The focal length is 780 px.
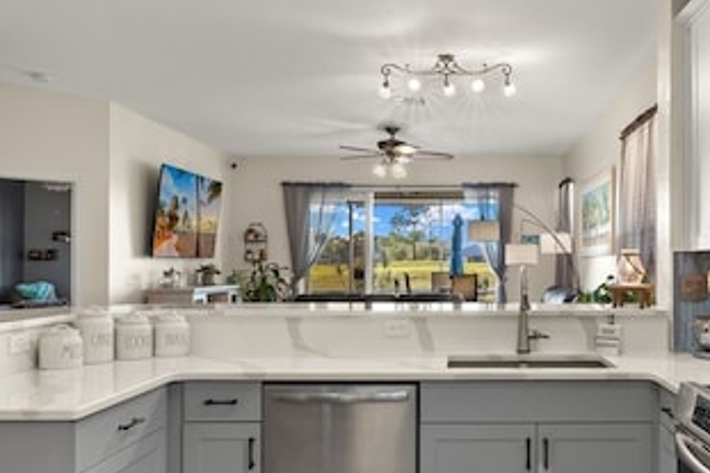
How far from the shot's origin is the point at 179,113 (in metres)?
7.22

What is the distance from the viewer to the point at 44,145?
257 inches

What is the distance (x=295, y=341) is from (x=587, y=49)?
2637 millimetres

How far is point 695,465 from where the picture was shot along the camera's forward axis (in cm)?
198

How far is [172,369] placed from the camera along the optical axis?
312cm

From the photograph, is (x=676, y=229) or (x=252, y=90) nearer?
(x=676, y=229)

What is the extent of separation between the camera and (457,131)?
7.84 metres

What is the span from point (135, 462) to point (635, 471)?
1794 mm

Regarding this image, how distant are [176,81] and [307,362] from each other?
3.32m

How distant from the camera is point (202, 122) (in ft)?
25.3

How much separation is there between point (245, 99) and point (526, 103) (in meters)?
2.32

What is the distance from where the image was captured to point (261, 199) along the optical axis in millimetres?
10261

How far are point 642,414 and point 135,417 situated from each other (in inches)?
71.4

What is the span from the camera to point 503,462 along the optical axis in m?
2.86

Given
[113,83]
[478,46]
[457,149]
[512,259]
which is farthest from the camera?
[457,149]

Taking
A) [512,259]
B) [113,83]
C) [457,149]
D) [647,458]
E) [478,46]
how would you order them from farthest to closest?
[457,149] → [113,83] → [478,46] → [512,259] → [647,458]

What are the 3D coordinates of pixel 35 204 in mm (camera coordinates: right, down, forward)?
(-3585, -354, 9532)

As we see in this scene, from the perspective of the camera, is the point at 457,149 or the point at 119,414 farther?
the point at 457,149

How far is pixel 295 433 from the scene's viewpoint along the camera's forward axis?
9.82 feet

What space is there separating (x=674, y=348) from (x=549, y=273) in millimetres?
6458

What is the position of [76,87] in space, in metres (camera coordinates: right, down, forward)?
(-2.04, -1.11, 6.23)

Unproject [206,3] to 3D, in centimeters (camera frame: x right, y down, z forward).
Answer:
(-74, -120, 421)

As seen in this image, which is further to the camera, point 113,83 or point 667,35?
point 113,83
